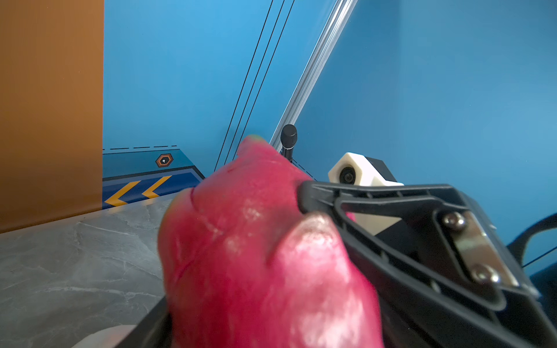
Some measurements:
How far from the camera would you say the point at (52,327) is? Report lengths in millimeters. about 308 millimeters
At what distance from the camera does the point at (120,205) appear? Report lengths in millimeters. about 531 millimeters
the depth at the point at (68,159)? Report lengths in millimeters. about 386 millimeters
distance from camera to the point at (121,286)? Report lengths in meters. about 0.385 meters
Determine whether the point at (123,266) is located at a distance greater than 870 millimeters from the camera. nope
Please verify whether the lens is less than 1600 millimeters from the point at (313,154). yep
